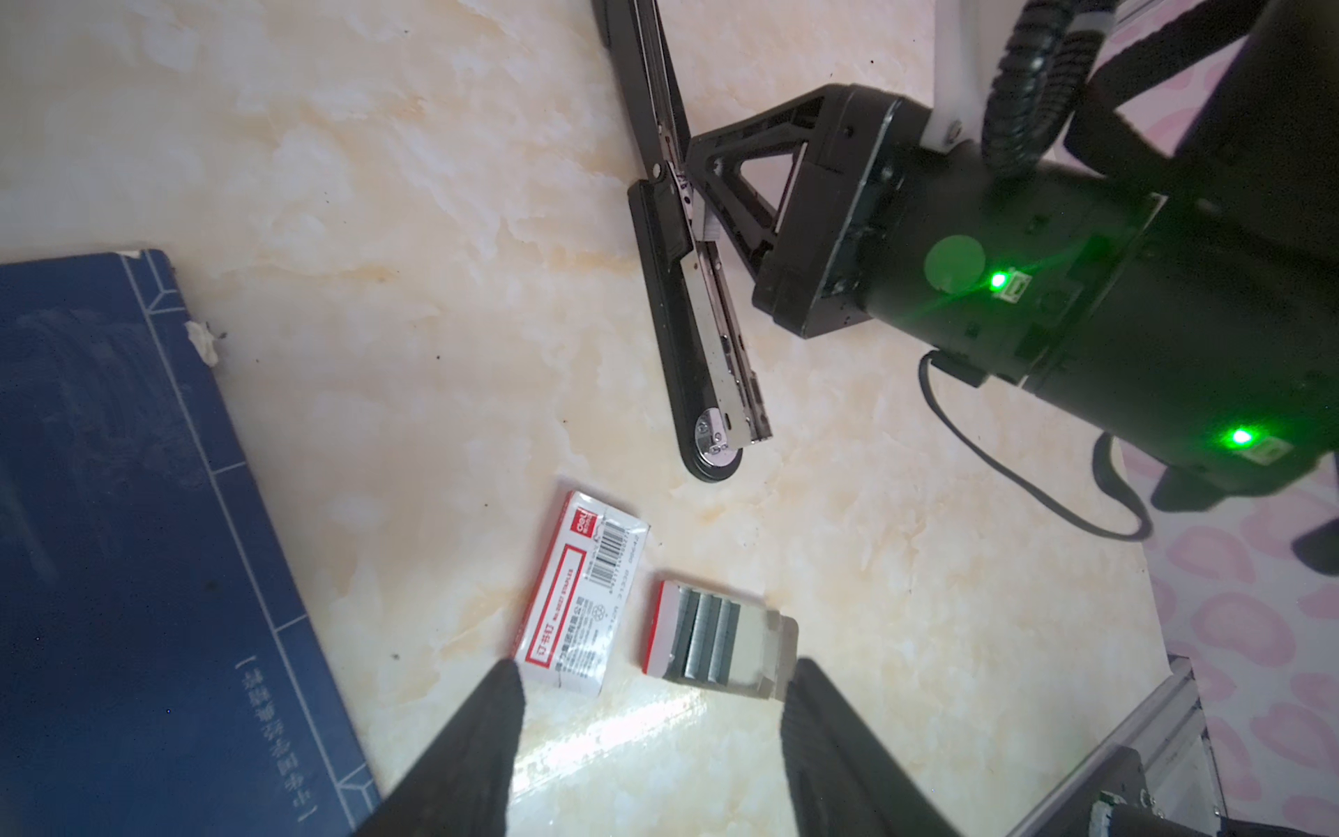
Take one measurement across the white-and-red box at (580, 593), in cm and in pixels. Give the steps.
Real size ~ 3.8 cm
Opposite edges: (538, 581), (624, 607)
Size in the image = sqrt((624 - 538)**2 + (607 - 581)**2) = 90 px
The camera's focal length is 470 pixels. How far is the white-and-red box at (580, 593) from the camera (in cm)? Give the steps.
Depth = focal length * real size / size in the image = 470 * 3.8 / 90 = 19.8 cm
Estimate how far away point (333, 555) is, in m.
0.162
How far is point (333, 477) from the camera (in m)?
0.166
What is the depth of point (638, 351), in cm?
23.8
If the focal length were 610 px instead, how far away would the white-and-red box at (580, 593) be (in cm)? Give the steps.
Depth = focal length * real size / size in the image = 610 * 3.8 / 90 = 25.8 cm
